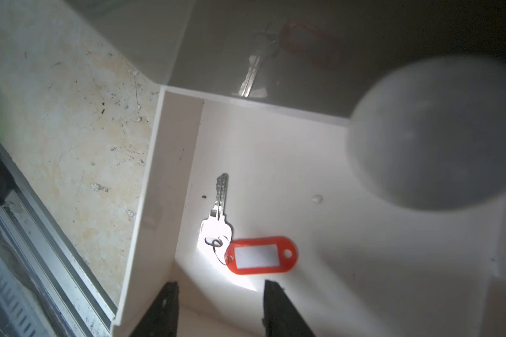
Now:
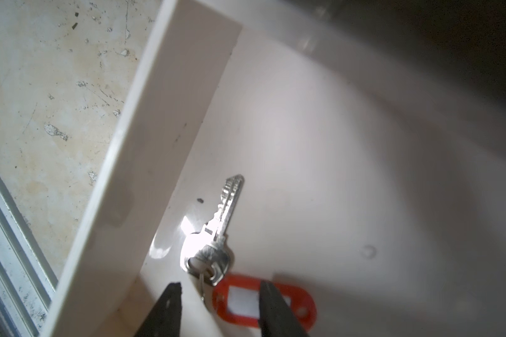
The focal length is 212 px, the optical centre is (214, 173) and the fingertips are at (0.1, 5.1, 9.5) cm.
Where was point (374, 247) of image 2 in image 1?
[320, 195]
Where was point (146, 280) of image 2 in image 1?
[180, 262]
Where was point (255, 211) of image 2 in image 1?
[239, 193]
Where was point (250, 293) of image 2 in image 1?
[251, 250]
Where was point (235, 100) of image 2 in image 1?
[212, 129]
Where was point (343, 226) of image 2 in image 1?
[294, 187]
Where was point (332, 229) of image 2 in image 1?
[290, 192]
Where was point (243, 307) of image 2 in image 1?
[247, 261]
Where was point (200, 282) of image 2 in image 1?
[215, 252]
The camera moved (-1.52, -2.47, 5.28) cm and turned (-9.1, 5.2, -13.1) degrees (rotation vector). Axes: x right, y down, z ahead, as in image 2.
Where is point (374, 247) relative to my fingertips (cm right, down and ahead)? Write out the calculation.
In image 1: (320, 195)
Lens distortion: small
Without the rotation = (320, 195) rotated by (9.1, -5.2, 13.1) degrees = (292, 181)
Shift in x = 292 − 374 = -82 px
Pixels from centre = 292 − 214 = 78 px
Depth = (focal length × move right − pixels from centre × move ahead) ÷ shift = (212 × (-1.52) − 78 × 5.28) ÷ (-82) = (-322.24 − 411.84) ÷ (-82) = -734.08 ÷ (-82) = 9.0 cm
Right of the camera ≈ 6.8 cm
Down from the camera ≈ 2.9 cm
Offset = (right, down, depth) − fingertips = (6.8, 2.9, 9.0) − (0.1, 5.1, 9.5) = (6.7, -2.2, -0.5) cm
Is that point where the fingertips would close? no
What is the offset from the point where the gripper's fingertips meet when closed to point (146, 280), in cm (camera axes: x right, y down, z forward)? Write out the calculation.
In image 1: (180, 262)
Lens distortion: small
Without the rotation = (180, 262) rotated by (9.1, -5.2, 13.1) degrees = (147, 215)
Shift in y = 215 − 280 = -65 px
Pixels from centre = 215 − 173 = 42 px
Depth = (focal length × move down − pixels from centre × move ahead) ÷ shift = (212 × (-2.47) − 42 × 5.28) ÷ (-65) = (-523.64 − 221.76) ÷ (-65) = -745.4 ÷ (-65) = 11.5 cm
Right of the camera ≈ -3.7 cm
Down from the camera ≈ 5.4 cm
Offset = (right, down, depth) − fingertips = (-3.7, 5.4, 11.5) − (0.1, 5.1, 9.5) = (-3.8, 0.3, 2.0) cm
Is that point where the fingertips would close? no
